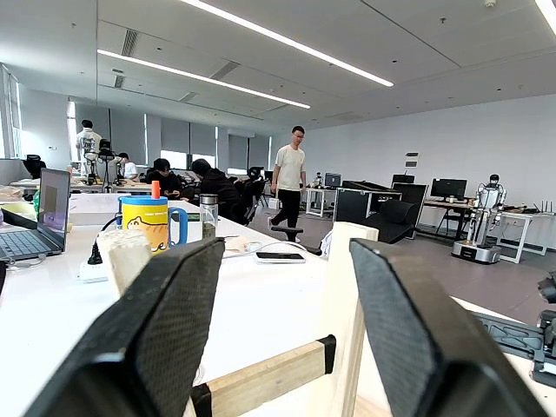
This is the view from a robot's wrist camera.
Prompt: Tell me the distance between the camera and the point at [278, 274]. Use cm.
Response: 72.0 centimetres

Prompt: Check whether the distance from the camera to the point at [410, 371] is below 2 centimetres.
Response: no

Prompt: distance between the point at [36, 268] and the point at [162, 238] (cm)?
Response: 39.3 centimetres

